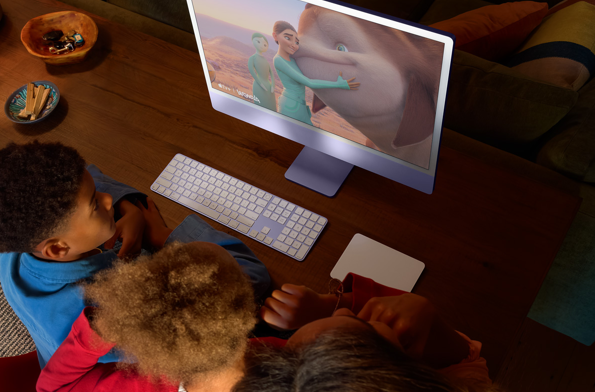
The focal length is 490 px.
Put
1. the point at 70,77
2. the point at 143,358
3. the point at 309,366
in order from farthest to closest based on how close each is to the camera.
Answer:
the point at 70,77 → the point at 143,358 → the point at 309,366

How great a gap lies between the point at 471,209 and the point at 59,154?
856mm

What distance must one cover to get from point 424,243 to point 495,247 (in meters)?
0.15

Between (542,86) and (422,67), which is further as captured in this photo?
(542,86)

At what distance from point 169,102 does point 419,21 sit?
4.02 feet

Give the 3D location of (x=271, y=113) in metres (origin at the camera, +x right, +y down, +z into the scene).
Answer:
(-0.06, -0.19, 1.09)

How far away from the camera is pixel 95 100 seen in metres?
1.37

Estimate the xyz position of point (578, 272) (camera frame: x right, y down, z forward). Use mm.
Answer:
(748, 203, 1290)

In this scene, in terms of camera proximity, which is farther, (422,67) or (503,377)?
(503,377)

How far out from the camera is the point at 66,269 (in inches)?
35.5

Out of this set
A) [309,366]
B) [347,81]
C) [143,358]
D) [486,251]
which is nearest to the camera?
[309,366]

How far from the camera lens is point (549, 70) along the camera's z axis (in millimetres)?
1352

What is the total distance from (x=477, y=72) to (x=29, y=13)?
142 cm

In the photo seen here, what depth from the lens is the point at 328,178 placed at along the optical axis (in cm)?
115

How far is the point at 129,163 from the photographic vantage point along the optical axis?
1239 mm

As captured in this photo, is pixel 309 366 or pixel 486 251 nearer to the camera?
pixel 309 366

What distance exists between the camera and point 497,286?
98 centimetres

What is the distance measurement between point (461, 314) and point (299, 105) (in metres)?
0.53

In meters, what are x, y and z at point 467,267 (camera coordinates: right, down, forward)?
(0.35, 0.15, 1.01)

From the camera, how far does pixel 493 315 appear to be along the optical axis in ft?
3.12

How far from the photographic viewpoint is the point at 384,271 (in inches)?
40.0

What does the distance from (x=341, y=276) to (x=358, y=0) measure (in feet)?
4.88

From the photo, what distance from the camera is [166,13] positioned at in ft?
5.30
